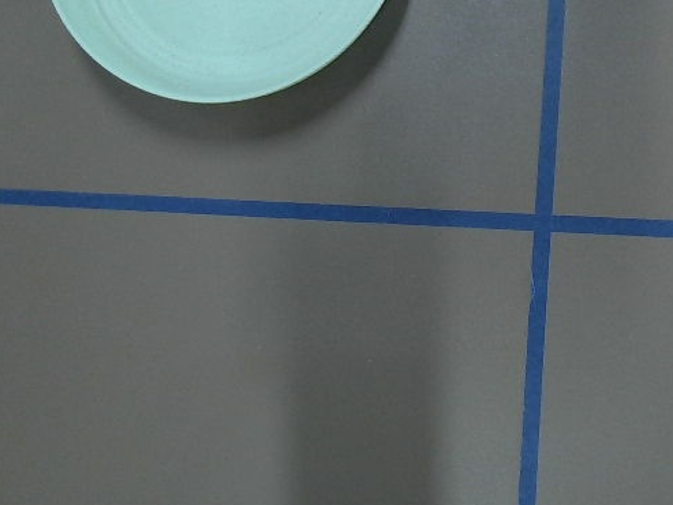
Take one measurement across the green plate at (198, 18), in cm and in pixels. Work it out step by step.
Physical size ≈ 18.8 cm
Edges: (62, 19), (371, 19)
Size in the image = 371 - 62 = 309 px
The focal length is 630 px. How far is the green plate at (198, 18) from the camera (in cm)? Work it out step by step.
Depth = focal length · physical size / size in the image = 630 · 18.8 / 309 = 38.3 cm
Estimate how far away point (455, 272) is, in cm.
38.2
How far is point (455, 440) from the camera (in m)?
0.38
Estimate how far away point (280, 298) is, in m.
0.39
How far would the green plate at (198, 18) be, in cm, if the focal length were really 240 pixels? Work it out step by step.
Depth = focal length · physical size / size in the image = 240 · 18.8 / 309 = 14.6 cm
